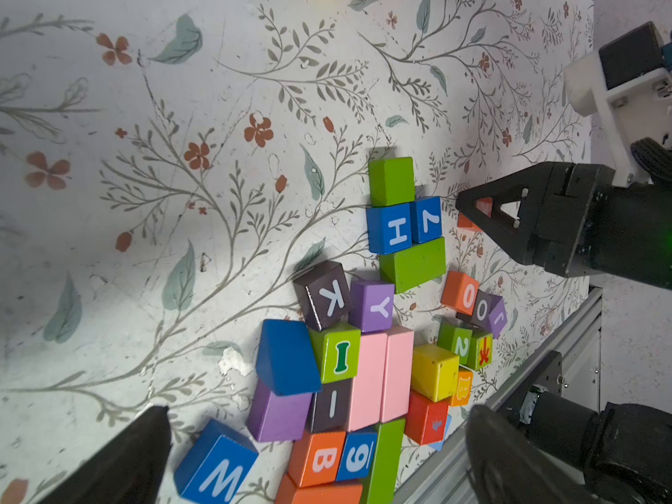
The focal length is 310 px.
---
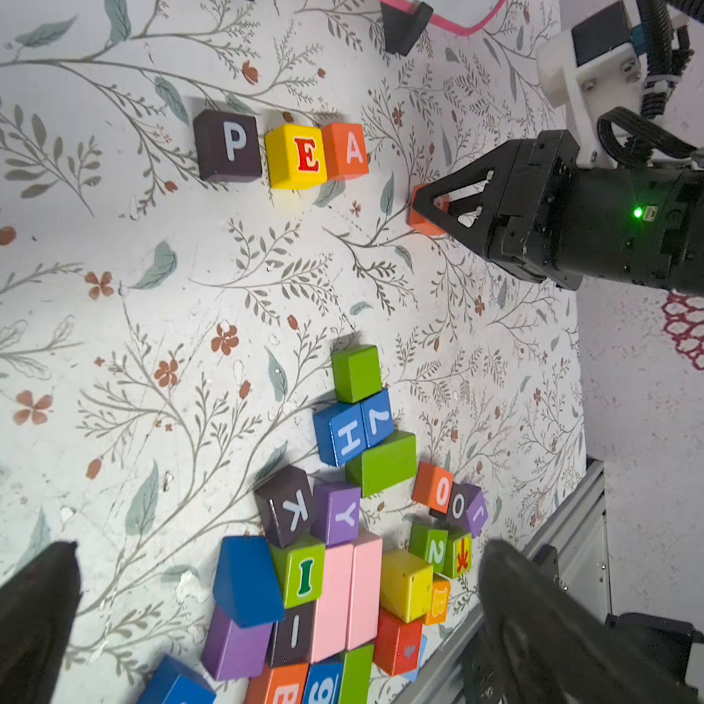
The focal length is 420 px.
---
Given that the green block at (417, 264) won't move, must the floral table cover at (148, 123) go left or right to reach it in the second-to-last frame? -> right
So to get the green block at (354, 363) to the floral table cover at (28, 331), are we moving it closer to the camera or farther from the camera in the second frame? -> closer
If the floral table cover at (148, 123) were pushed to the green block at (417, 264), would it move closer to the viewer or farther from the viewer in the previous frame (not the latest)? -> farther
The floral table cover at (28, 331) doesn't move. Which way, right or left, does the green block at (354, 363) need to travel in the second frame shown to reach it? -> left
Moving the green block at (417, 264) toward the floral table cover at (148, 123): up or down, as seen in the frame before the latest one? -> up
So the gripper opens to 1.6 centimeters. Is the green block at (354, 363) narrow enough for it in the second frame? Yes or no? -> no
